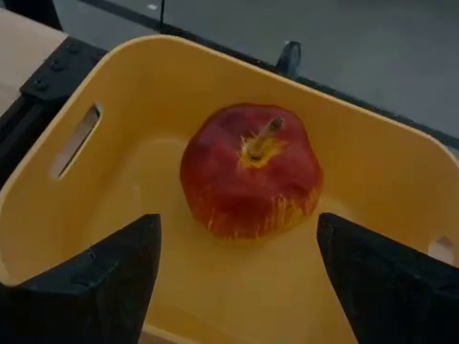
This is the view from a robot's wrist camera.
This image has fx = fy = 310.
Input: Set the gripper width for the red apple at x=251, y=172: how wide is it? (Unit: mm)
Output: Approx. 66 mm
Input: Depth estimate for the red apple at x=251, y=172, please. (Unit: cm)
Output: Approx. 14.2 cm
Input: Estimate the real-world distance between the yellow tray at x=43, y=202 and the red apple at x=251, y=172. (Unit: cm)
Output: Approx. 9.8 cm
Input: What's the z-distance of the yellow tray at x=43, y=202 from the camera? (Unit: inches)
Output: Approx. 5.7 in
